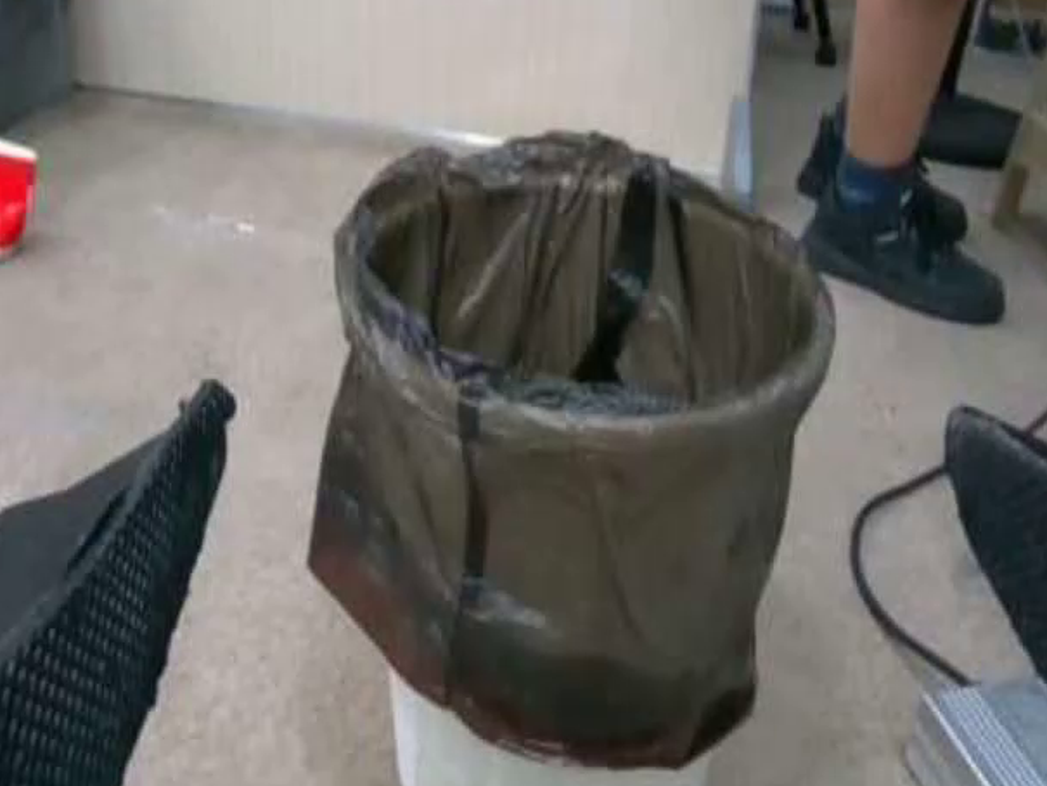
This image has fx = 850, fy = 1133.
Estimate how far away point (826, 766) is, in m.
0.547
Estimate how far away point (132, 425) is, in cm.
78.0
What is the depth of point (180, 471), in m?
0.100
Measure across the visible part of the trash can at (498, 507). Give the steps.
Physical size ≈ 22.5 cm
Edge pixels: (322, 468), (769, 568)
Apparent size = √((769 − 322)² + (568 − 468)²) = 458 px
